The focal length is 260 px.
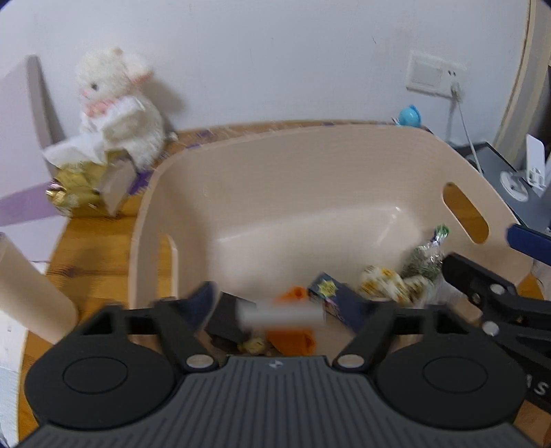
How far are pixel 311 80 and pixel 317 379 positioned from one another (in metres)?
0.499

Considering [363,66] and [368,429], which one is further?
[363,66]

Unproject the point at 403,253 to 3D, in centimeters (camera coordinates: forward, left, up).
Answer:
(27.4, -14.7, -3.2)

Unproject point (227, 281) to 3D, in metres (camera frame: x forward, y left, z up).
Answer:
(0.261, 0.052, -0.056)

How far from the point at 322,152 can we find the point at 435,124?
0.476 meters

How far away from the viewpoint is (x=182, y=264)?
0.218 m

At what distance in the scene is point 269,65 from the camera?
0.407 m

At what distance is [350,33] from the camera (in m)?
0.362

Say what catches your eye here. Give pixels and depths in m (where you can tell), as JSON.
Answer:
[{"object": "dark star-printed box", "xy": [331, 293]}, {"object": "gold tissue box", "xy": [86, 186], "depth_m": 0.297}, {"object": "white box", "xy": [281, 314]}, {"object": "white bottle", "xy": [28, 286]}, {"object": "black square", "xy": [224, 321], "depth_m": 0.198}, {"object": "floral packet", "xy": [382, 283], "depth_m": 0.211}]

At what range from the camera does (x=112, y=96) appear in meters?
0.305

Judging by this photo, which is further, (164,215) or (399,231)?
(399,231)

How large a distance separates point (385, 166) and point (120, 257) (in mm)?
341

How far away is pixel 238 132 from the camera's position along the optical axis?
18.47 inches

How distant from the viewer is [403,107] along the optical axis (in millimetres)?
484

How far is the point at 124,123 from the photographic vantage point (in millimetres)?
325

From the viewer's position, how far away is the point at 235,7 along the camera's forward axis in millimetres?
312

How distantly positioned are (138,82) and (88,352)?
412 millimetres

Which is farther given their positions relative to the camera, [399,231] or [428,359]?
[399,231]
